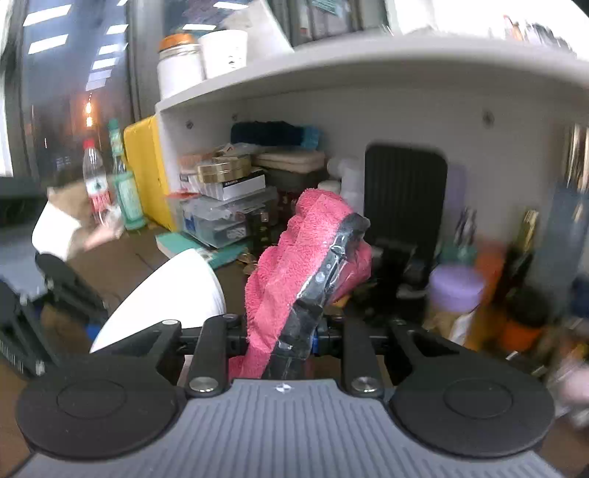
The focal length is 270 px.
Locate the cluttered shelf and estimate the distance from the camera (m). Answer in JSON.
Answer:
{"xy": [368, 63], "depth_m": 0.143}

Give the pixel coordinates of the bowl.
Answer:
[173, 294]

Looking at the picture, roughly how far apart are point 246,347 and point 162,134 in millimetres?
424

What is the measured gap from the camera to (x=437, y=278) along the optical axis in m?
0.195

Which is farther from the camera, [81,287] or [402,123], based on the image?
[402,123]

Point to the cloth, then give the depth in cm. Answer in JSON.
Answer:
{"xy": [295, 257], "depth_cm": 11.1}

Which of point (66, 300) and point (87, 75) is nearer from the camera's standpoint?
point (66, 300)

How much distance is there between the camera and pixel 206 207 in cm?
35.5

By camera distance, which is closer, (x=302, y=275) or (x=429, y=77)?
(x=302, y=275)

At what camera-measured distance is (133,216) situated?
20.16 inches

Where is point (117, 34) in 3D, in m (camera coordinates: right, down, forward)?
(-0.633, -0.793, 0.675)

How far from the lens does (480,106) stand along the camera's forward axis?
0.720 ft

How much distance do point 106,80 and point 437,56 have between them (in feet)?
3.588

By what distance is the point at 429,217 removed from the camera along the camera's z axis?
0.189 meters

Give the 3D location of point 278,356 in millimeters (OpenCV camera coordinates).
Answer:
(-2, 41, 92)

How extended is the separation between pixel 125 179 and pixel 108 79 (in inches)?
25.25

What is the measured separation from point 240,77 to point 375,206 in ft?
0.568

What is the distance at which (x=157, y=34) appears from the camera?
2.538 ft

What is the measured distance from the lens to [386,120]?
314 millimetres

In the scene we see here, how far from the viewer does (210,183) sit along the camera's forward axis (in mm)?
367
